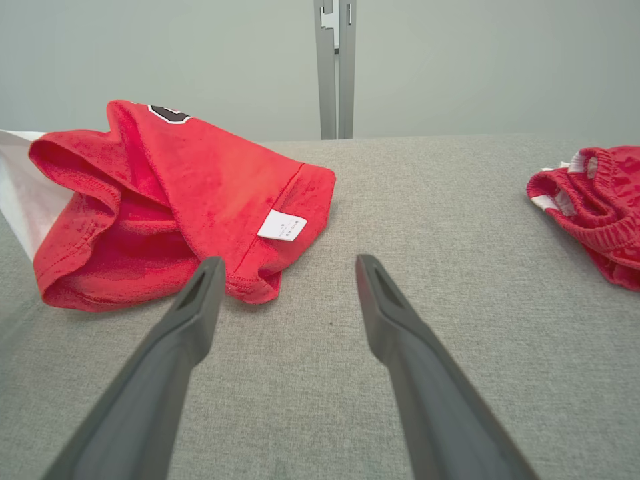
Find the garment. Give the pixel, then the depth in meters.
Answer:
[171, 194], 0.236 meters

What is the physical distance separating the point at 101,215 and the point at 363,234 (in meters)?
0.208

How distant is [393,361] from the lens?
0.082 m

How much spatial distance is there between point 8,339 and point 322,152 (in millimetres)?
380

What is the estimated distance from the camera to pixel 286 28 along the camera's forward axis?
64.2 cm

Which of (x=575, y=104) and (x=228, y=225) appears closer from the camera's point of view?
(x=228, y=225)

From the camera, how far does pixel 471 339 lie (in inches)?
8.75

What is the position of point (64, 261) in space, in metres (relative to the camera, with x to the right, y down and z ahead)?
(-0.175, 0.015, 0.203)

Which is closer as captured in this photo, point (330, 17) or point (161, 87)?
point (330, 17)

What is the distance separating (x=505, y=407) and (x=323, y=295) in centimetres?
12.5

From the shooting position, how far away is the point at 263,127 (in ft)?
2.531

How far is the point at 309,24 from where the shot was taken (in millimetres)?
637

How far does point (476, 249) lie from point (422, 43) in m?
0.546

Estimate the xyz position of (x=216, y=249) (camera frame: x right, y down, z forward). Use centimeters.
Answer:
(-7.3, 0.7, 22.5)

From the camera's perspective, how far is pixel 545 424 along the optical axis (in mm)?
188

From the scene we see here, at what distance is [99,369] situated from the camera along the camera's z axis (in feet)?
0.686

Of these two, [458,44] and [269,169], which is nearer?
[269,169]

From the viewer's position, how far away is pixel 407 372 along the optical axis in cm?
7.6
